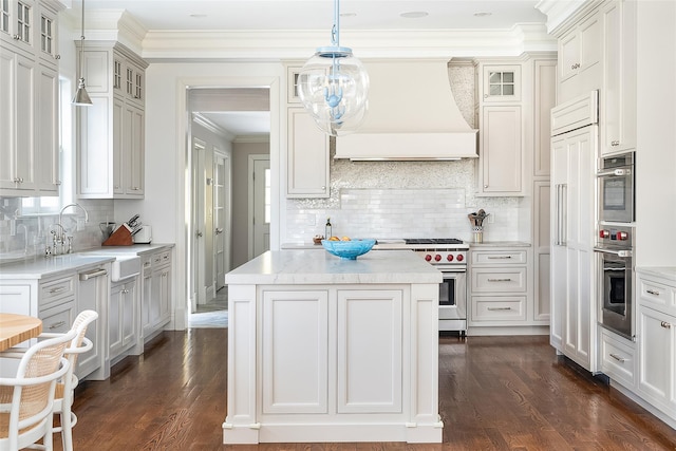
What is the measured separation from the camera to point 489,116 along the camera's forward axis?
6371mm

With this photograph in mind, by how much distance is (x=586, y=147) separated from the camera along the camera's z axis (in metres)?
4.61

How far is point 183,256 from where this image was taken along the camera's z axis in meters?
6.56

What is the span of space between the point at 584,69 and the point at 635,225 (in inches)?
54.9

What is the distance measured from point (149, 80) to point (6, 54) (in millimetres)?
2747

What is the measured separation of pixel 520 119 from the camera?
6359mm

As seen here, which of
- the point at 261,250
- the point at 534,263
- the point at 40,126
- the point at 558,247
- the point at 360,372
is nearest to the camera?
the point at 360,372

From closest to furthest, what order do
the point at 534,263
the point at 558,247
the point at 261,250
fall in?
the point at 558,247 → the point at 534,263 → the point at 261,250

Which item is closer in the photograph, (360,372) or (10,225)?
(360,372)

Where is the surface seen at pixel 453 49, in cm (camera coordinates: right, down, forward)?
(113, -173, 630)

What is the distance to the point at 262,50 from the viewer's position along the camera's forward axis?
630 cm

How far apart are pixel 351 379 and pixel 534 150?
3777 mm

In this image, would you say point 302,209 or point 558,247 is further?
point 302,209

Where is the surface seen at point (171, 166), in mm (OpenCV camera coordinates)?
(-1678, -597, 6477)

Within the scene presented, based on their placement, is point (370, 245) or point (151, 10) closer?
point (370, 245)

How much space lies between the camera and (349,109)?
3.48 m

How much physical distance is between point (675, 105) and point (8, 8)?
4094mm

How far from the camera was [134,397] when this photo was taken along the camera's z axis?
4.21 m

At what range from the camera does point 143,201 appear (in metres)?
6.47

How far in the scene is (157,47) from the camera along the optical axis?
6.27m

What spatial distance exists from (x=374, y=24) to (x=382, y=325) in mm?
3512

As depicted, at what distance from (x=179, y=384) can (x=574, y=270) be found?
304 centimetres

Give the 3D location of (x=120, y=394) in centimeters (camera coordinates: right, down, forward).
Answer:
(-145, 113, 428)
